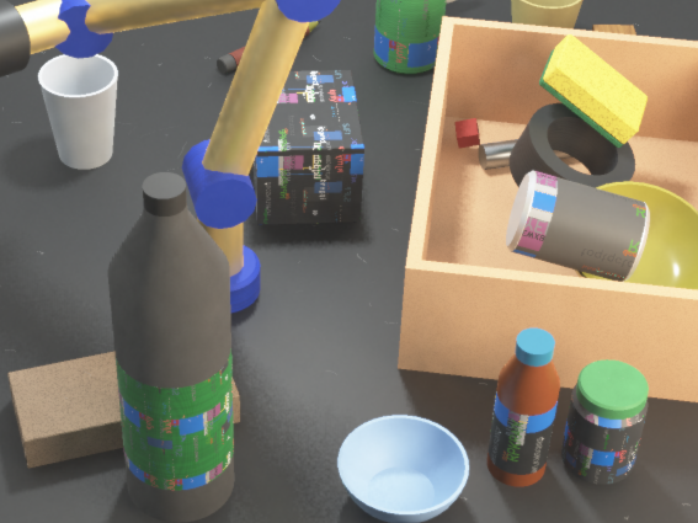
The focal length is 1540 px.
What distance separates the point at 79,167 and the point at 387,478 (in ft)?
1.679

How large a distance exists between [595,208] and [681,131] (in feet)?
1.183

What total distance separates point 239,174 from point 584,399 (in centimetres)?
35.5

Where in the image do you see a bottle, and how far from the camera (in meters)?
(525,411), 1.220 meters

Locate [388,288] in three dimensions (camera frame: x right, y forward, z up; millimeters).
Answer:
(37, 1459, -26)

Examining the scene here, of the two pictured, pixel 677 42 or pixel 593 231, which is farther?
pixel 677 42

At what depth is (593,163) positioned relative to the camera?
154.3cm

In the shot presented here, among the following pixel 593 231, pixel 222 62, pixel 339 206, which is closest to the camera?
pixel 593 231

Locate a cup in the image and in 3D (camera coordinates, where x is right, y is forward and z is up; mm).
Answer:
[80, 115], at (-265, 1524, 145)

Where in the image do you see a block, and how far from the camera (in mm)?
[467, 133], 1587 mm

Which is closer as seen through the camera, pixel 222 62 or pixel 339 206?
pixel 339 206

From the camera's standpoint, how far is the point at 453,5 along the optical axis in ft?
6.046

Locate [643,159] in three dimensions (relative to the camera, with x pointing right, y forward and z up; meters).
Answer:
(0.310, 1.621, 0.108)

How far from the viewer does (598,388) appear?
1236mm

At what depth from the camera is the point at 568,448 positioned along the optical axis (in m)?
1.277

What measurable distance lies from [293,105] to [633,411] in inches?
19.25

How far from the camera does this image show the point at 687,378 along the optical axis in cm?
134.2

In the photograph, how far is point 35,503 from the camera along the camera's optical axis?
1.248 metres

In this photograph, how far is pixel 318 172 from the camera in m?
1.485

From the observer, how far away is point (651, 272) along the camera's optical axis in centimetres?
143.2
